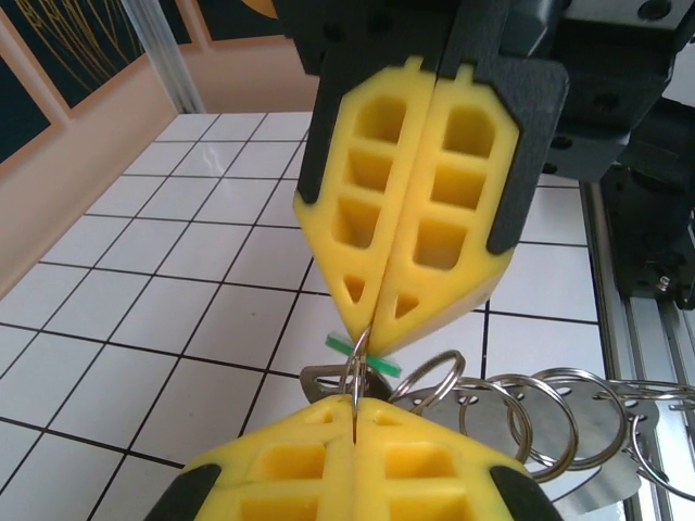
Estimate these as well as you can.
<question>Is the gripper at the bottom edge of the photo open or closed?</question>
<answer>Closed or nearly closed</answer>
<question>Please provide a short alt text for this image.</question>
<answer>Two yellow-fingered robotic grippers meet at a set of linked metal rings above a white tiled surface.</answer>
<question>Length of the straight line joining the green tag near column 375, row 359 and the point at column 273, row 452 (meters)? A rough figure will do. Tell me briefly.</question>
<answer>Straight line: 0.04 metres.</answer>
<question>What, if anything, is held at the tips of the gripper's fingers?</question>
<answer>A metal ring</answer>
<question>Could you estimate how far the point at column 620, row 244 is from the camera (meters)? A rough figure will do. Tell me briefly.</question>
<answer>Estimated at 0.44 metres.</answer>
